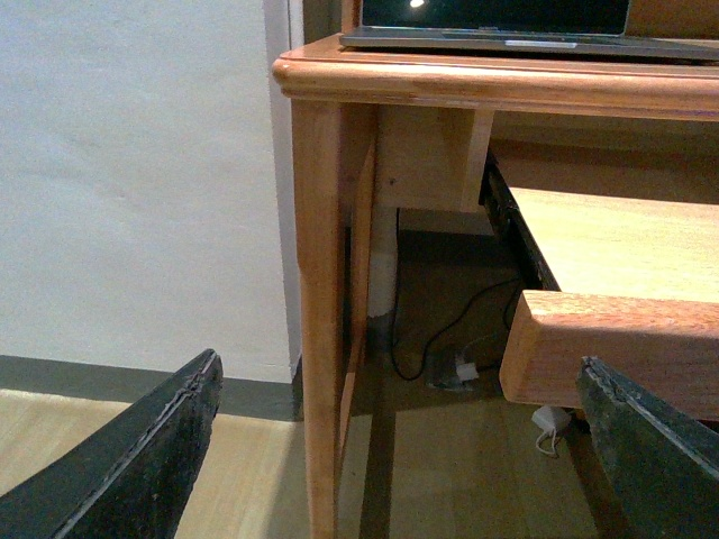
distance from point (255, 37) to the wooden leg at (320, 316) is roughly 41 cm
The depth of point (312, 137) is 33 cm.
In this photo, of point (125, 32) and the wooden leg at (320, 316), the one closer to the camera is the wooden leg at (320, 316).
